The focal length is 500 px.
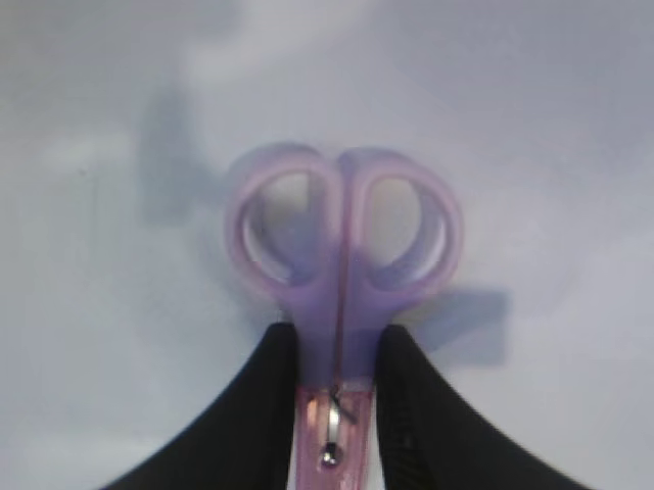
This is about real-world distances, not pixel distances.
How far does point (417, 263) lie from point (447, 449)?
0.167ft

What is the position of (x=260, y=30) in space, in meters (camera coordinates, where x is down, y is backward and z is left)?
(-0.043, -0.109, 0.014)

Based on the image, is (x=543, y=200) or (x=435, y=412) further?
(x=543, y=200)

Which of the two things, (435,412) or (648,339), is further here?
(648,339)

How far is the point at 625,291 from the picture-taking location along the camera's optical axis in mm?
121

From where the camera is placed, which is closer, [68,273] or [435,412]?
[435,412]

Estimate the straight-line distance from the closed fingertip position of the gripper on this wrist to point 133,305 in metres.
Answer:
0.05

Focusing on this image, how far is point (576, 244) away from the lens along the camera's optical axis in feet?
0.39

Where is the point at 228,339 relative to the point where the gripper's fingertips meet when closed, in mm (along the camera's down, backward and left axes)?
(-5, -1, 26)

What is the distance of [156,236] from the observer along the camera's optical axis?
11.7 centimetres

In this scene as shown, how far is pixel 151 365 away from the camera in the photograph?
126 mm

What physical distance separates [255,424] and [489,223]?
69mm

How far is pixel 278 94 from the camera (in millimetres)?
110

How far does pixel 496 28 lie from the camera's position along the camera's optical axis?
10.7 centimetres

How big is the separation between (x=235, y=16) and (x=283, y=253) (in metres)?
0.05

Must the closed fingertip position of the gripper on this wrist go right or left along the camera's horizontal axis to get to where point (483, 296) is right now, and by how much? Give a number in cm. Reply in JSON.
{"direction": "right", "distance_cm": 3.5}

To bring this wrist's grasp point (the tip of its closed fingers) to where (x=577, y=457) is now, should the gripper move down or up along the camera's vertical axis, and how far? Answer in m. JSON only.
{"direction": "down", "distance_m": 0.028}

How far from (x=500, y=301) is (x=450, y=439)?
0.05 meters

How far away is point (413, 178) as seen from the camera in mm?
112

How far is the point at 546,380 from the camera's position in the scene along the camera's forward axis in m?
0.13

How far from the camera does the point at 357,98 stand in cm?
11.0

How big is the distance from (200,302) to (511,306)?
0.07 m

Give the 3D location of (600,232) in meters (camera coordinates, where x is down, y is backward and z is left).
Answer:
(0.001, -0.117, -0.063)

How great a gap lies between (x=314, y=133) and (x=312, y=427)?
0.07m

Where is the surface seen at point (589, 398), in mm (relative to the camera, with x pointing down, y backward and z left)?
(43, -129, -67)
